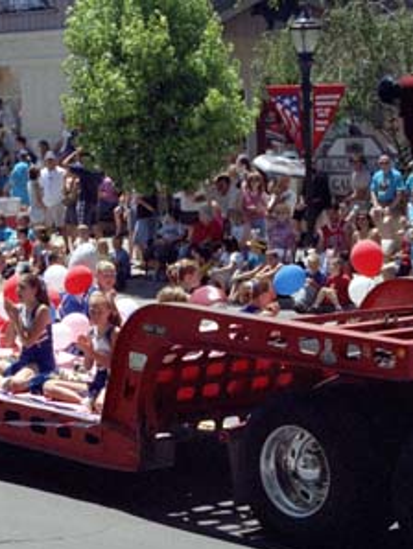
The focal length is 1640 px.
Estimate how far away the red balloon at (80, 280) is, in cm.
1302.3
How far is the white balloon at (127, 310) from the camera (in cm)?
1235.9
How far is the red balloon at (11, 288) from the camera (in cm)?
1308.6
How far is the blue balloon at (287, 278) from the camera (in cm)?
1255.5
